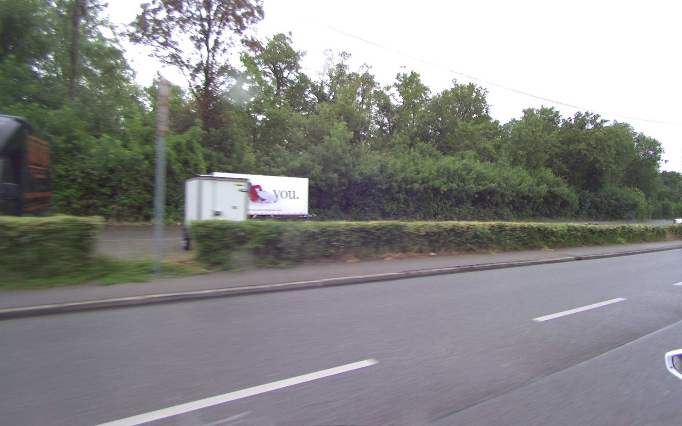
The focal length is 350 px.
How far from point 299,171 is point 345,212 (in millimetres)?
5465

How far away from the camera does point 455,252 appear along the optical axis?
426 inches

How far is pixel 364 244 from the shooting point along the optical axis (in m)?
9.60

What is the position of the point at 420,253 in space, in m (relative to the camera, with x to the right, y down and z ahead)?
(2.28, 1.09, 10.35)

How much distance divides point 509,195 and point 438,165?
12544 mm

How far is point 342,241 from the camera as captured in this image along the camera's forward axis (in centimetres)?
909

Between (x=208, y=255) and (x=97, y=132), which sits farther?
(x=97, y=132)

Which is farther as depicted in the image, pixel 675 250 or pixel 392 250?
pixel 675 250

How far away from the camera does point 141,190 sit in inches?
687

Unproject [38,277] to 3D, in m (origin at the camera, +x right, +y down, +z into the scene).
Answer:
(-5.04, 0.99, 5.78)

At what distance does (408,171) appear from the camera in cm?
3178

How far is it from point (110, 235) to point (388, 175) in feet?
76.8

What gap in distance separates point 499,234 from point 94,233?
11847 millimetres

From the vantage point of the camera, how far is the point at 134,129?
55.7 ft

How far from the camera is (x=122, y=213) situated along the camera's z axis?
57.0 feet

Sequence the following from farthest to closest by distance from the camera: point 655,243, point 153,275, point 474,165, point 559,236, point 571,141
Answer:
1. point 571,141
2. point 474,165
3. point 655,243
4. point 559,236
5. point 153,275

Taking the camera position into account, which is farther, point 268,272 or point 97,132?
point 97,132

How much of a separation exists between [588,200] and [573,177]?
10.4 meters

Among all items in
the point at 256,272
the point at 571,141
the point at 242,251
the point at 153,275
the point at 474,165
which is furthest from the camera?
the point at 571,141

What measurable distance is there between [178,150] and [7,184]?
1210 cm

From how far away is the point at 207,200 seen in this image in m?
9.45

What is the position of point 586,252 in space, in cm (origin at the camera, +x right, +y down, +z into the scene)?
(897, 131, 1289)

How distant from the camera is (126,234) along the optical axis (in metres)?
12.6
